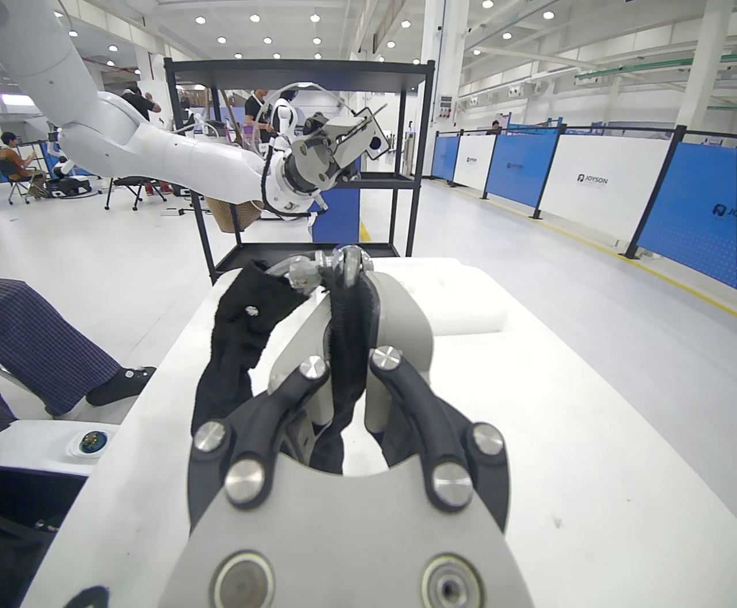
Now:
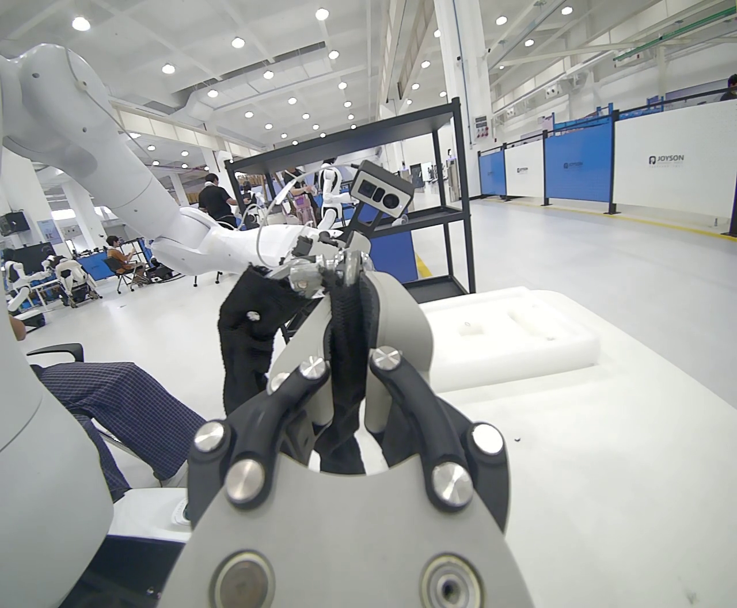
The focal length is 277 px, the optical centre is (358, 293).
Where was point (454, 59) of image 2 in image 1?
[435, 28]
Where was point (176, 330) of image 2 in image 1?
[77, 256]
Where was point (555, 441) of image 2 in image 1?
[459, 386]
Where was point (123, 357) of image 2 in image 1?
[12, 274]
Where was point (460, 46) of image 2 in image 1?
[444, 16]
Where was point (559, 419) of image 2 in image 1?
[464, 369]
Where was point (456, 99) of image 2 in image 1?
[432, 62]
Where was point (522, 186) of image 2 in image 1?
[468, 176]
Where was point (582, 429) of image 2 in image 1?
[482, 379]
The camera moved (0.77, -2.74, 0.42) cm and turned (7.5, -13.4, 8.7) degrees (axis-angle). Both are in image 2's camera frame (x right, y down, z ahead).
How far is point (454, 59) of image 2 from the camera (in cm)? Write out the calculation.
Same point in image 1: (435, 28)
Lens distortion: too large to triangulate
Depth: about 359.4 cm
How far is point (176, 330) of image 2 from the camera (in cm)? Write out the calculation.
Same point in image 1: (77, 256)
Lens distortion: too large to triangulate
Depth: about 224.6 cm
